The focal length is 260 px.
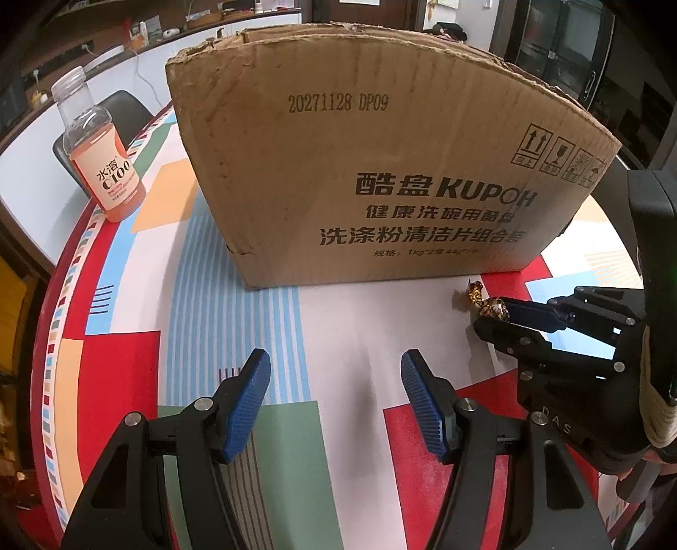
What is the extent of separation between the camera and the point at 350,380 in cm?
15.0

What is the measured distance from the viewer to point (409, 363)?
0.109 meters

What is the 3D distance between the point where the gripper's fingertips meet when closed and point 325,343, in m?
0.032

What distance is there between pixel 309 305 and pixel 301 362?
0.039 meters

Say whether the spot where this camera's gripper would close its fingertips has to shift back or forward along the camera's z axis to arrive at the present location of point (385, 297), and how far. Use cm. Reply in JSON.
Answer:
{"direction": "forward", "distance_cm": 4.8}

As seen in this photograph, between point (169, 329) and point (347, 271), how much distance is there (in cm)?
13.6

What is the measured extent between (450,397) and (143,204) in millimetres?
335

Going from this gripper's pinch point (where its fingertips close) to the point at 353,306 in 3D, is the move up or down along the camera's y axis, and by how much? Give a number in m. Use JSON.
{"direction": "up", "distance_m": 0.023}

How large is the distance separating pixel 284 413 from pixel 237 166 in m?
0.131

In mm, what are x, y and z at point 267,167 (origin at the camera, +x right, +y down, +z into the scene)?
(-26, -47, 90)

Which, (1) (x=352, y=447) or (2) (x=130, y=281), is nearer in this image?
(1) (x=352, y=447)

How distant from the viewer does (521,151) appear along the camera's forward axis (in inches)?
3.24

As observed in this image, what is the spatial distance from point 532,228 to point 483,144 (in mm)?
89

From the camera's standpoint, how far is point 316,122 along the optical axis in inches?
2.97

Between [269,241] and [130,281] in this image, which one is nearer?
[269,241]

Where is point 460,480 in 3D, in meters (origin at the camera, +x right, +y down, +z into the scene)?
(0.031, 0.048, 0.047)

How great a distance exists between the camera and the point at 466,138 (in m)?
0.081

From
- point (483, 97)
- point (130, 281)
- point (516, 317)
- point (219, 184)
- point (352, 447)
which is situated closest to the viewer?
point (483, 97)

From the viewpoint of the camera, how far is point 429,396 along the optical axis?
83 mm

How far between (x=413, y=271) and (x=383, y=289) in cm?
2.4

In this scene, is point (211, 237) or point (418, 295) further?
point (211, 237)

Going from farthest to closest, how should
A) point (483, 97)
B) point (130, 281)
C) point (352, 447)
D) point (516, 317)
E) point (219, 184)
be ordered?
point (130, 281)
point (516, 317)
point (352, 447)
point (219, 184)
point (483, 97)

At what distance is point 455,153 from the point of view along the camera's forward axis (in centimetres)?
8.8

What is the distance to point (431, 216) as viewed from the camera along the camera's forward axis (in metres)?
0.123

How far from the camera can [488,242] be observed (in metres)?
0.146

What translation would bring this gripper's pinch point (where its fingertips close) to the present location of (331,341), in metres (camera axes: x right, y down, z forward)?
(-0.002, -0.001, 0.032)

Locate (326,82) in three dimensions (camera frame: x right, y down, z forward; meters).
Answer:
(-0.003, -0.064, 0.062)
